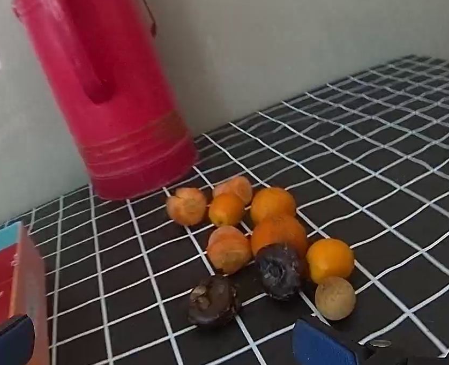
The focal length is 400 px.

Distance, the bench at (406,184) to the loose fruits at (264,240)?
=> 0.16 m.
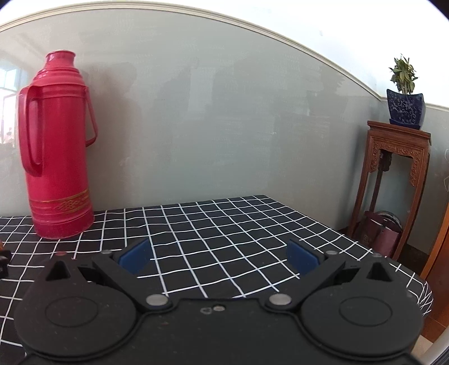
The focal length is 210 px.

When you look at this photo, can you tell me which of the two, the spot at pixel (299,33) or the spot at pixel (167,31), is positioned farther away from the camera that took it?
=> The spot at pixel (299,33).
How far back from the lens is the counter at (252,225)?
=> 0.44 m.
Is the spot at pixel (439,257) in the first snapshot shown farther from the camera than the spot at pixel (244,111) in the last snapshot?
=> No.
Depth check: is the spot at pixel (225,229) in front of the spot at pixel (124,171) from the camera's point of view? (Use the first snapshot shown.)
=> Yes.
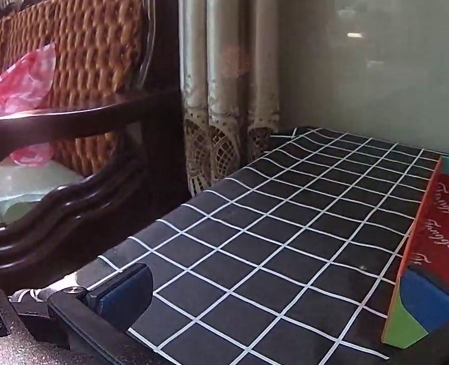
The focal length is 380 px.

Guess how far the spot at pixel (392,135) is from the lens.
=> 0.60 m.
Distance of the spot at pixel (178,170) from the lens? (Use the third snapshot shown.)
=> 0.78 m.
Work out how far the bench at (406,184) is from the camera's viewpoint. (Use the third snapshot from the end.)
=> 0.34 m.
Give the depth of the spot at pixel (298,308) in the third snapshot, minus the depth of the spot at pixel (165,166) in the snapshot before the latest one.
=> -0.25 m.
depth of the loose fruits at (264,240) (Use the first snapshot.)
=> 0.28 m.
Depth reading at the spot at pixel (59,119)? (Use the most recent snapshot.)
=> 0.54 m.
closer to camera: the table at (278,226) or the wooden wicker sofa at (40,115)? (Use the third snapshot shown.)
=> The table.
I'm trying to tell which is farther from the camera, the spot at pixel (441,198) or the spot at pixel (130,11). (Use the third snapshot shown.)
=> The spot at pixel (130,11).
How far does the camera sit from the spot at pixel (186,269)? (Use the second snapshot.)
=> 0.28 m.
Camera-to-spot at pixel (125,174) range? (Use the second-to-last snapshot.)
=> 0.47 m.
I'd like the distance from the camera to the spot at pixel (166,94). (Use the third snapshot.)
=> 0.70 m.
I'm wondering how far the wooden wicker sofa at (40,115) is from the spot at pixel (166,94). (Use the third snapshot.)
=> 0.26 m.
